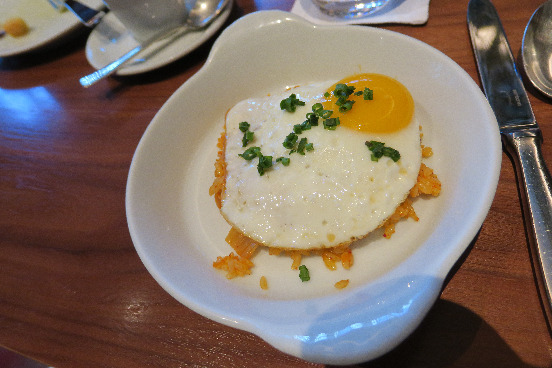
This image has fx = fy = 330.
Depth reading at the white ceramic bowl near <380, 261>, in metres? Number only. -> 0.15
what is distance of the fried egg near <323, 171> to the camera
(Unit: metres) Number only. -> 0.15
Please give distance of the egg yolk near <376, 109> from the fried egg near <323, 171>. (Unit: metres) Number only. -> 0.04
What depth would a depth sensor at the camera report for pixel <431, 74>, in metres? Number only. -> 0.16
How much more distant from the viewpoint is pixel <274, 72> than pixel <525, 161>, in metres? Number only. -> 0.06
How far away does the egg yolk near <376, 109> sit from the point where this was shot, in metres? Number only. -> 0.15
